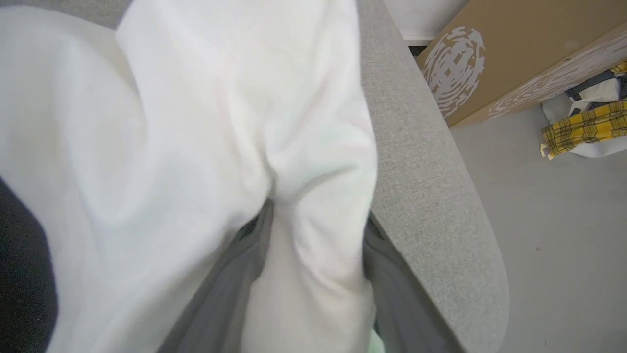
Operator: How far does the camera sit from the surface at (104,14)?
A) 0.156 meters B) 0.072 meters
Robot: A) 0.156 meters
